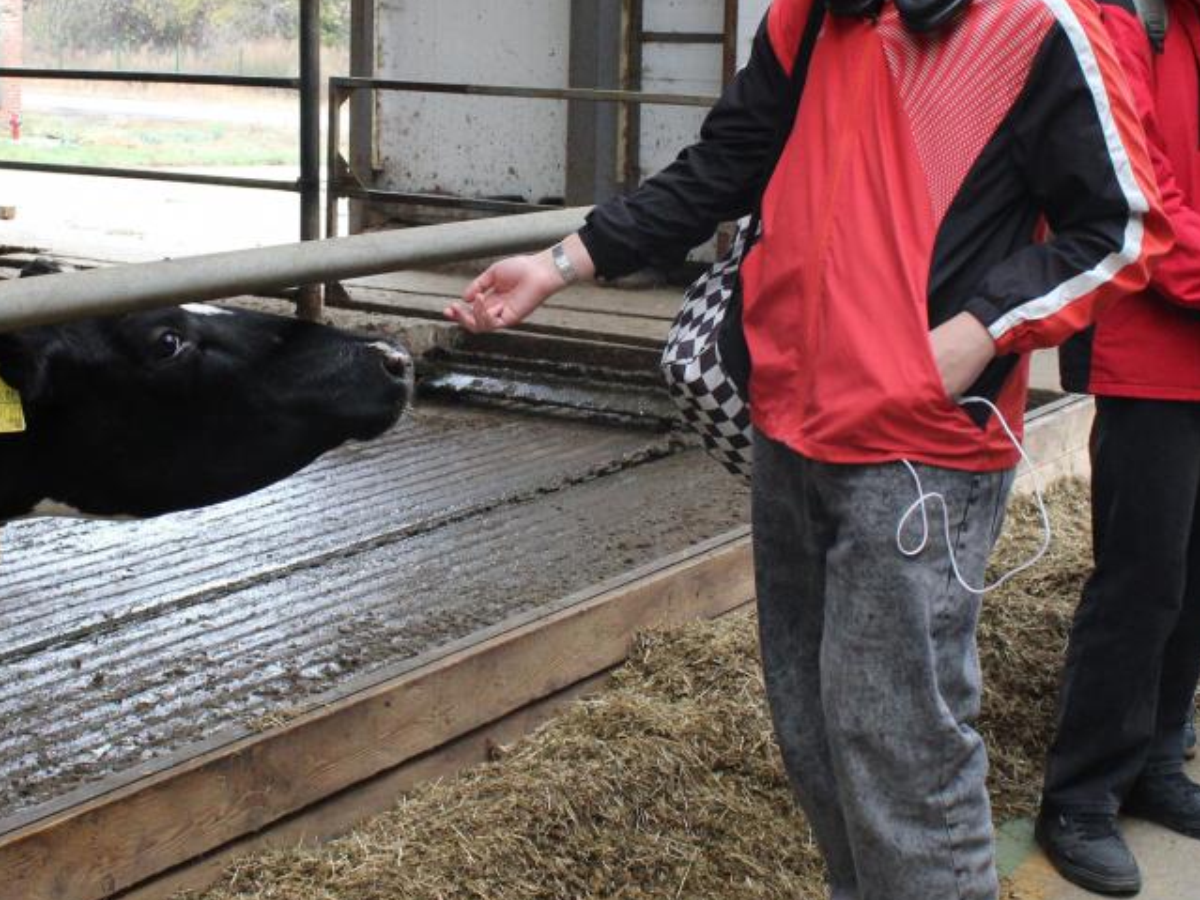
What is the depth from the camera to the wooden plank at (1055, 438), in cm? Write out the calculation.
Edges: (1046, 403), (1046, 492)
Physical size parallel to the image plane ≈ 23.4 cm
Size in pixels = 492 − 403 = 89 px
Focal length ≈ 1910 px
Depth = focal length × physical size / size in pixels = 1910 × 23.4 / 89 = 502.2 cm
